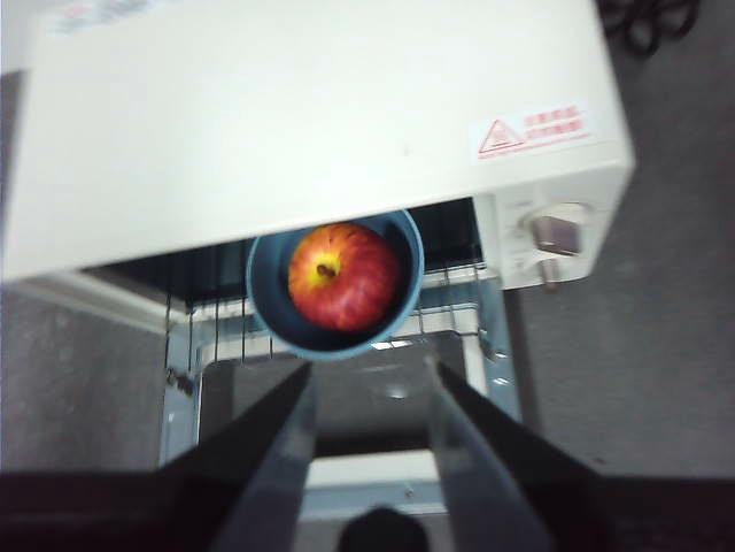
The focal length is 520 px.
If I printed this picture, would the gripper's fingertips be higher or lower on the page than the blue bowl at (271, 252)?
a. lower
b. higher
a.

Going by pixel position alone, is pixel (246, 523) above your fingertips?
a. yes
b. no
b.

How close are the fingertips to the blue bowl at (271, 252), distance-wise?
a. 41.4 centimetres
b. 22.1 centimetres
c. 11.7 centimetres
b.

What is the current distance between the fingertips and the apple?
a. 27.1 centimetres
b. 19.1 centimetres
b.

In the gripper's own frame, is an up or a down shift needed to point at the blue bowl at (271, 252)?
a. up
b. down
b.

